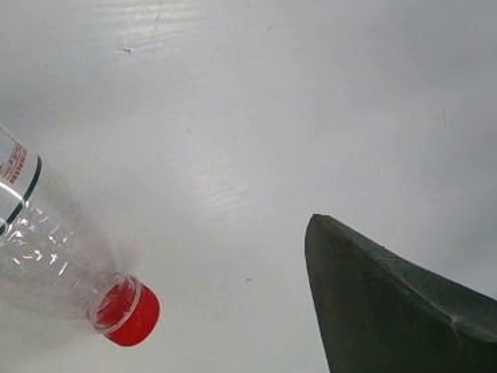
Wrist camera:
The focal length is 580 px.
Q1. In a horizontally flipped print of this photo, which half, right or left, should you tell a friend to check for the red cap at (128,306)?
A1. right

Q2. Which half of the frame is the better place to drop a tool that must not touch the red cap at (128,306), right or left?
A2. right

